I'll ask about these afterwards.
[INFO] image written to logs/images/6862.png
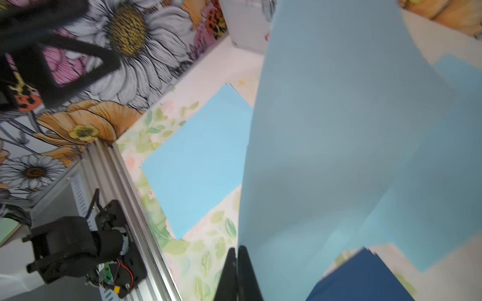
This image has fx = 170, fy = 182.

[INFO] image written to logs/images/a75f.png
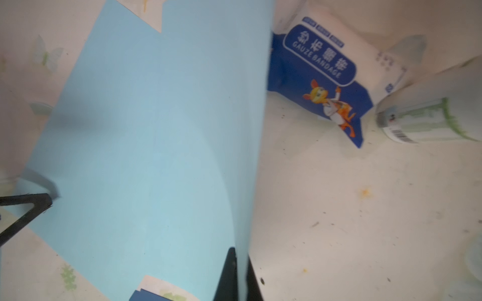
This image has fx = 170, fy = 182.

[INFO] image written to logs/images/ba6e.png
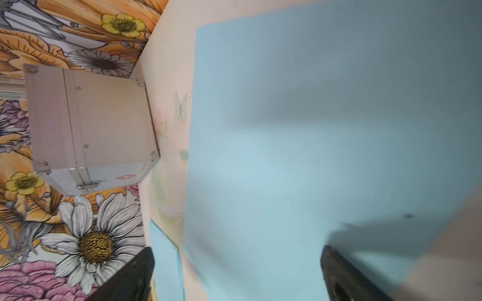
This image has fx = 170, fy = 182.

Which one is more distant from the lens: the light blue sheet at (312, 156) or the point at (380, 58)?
The light blue sheet at (312, 156).
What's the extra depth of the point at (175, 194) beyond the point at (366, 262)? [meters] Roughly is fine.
About 0.22 m.
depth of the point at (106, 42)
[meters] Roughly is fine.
About 0.31 m.
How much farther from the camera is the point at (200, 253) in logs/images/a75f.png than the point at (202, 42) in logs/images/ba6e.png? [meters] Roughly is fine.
0.03 m.
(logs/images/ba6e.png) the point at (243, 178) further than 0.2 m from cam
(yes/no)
No.
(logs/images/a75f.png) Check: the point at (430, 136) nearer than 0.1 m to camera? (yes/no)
No.
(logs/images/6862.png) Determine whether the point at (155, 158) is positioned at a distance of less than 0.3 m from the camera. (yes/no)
No.
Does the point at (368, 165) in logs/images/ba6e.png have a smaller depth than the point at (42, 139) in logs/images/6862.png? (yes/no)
Yes.
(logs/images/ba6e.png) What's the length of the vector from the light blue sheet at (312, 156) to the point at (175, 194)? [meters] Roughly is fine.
About 0.27 m.
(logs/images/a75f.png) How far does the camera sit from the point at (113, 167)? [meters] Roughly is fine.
About 0.22 m.
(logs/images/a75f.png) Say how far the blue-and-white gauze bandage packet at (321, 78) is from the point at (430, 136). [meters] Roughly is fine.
About 0.09 m.
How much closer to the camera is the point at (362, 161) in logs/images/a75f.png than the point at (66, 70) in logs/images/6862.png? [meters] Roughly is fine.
0.21 m.
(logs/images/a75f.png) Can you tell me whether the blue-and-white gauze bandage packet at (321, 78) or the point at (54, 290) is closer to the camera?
The blue-and-white gauze bandage packet at (321, 78).
